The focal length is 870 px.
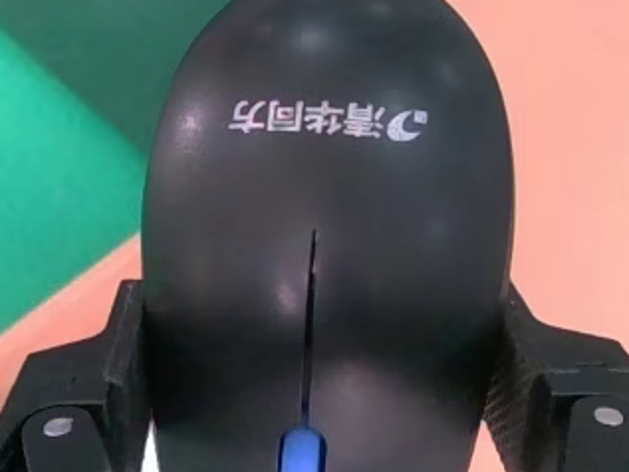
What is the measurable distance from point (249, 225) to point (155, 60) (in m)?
0.315

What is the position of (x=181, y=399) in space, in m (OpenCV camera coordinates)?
(-0.022, 0.027, 0.140)

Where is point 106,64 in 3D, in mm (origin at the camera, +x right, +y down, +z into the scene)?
(-102, -83, 421)

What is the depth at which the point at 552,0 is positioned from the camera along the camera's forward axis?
395 mm

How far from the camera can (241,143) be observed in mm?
128

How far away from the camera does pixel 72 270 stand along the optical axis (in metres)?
0.368

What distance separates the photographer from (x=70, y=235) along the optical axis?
37.6 cm

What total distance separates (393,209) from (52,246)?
0.276m

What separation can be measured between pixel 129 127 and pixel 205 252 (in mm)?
288

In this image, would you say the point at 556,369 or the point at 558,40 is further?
the point at 558,40

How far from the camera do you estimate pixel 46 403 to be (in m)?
0.118

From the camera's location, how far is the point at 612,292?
330 mm

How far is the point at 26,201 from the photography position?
1.254ft

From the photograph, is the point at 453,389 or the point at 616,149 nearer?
the point at 453,389

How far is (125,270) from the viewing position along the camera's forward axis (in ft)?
1.049

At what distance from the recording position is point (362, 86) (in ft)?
0.421

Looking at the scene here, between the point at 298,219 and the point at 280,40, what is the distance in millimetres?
27

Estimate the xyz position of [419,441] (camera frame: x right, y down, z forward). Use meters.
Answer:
(0.017, 0.033, 0.139)

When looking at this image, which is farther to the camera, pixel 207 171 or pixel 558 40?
pixel 558 40

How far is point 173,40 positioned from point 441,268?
0.326 metres
